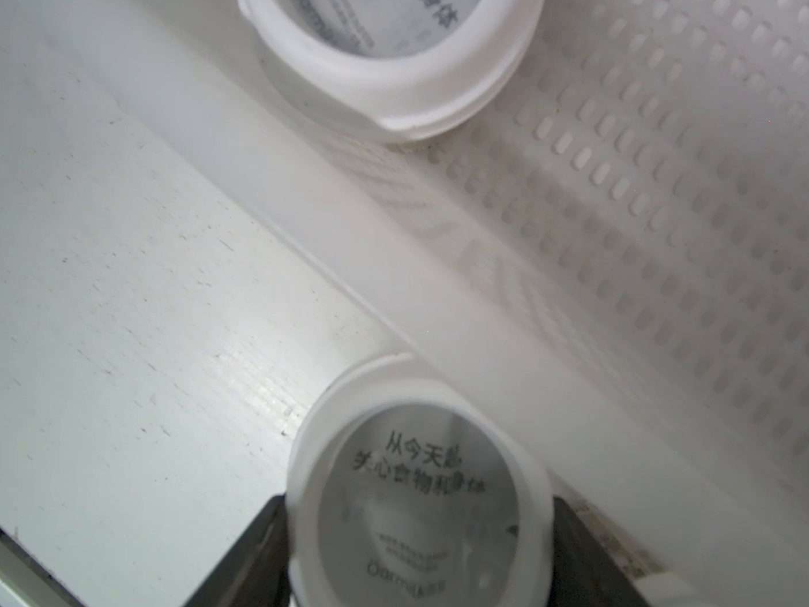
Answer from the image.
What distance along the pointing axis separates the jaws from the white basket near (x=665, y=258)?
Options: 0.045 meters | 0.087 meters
0.087 meters
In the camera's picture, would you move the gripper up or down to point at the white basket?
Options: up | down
up
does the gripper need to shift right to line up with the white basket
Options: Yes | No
Yes
